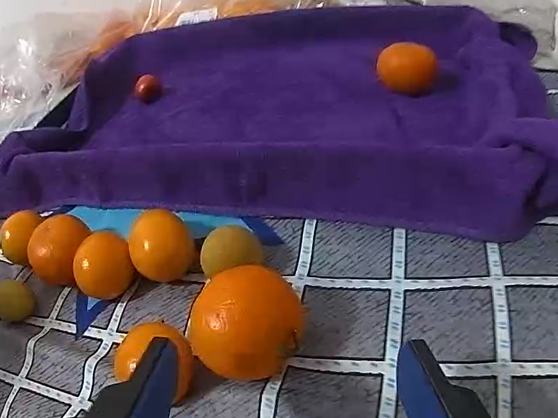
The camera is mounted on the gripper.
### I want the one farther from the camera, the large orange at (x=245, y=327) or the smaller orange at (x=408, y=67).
the smaller orange

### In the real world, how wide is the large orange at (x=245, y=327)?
Just about 38 mm.

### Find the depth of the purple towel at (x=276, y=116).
It's roughly 272 mm from the lens.

